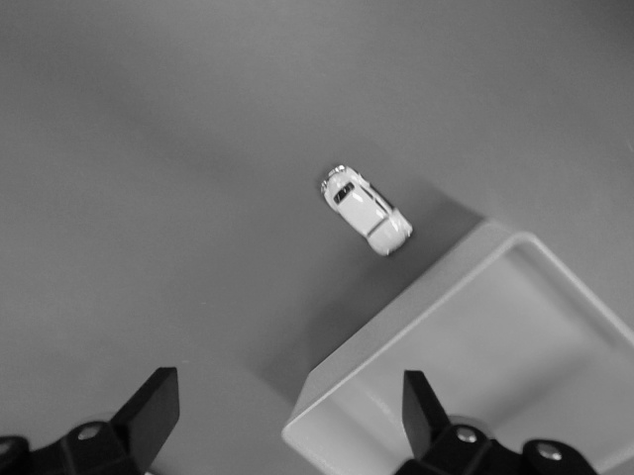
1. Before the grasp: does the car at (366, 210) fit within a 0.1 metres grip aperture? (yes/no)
yes
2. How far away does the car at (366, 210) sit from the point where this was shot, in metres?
0.399 metres
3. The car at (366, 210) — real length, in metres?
0.111 metres
